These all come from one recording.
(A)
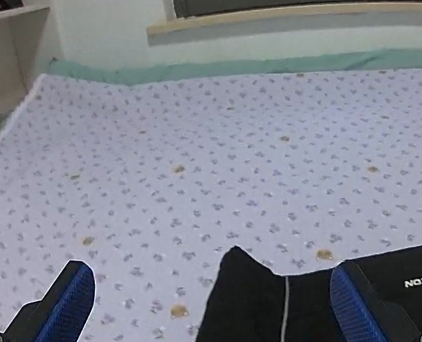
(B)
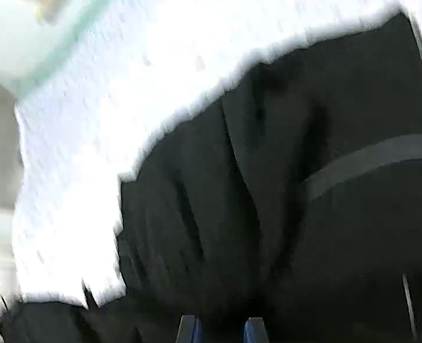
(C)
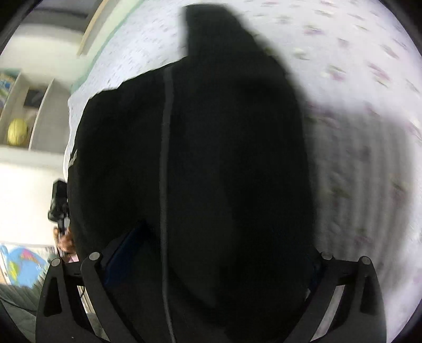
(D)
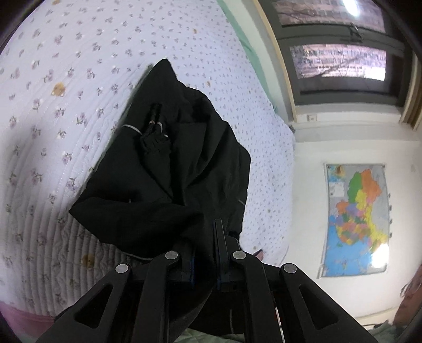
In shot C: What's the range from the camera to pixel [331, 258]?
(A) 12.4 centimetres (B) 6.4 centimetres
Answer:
B
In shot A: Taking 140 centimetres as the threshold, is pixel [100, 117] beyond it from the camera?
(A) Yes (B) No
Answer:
B
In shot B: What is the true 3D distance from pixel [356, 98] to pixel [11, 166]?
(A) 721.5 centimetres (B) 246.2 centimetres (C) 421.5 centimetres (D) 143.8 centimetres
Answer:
D
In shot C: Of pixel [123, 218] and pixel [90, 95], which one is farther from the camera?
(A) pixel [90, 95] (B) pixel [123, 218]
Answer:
A
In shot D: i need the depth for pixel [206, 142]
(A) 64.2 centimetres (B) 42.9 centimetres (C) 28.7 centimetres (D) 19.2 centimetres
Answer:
C
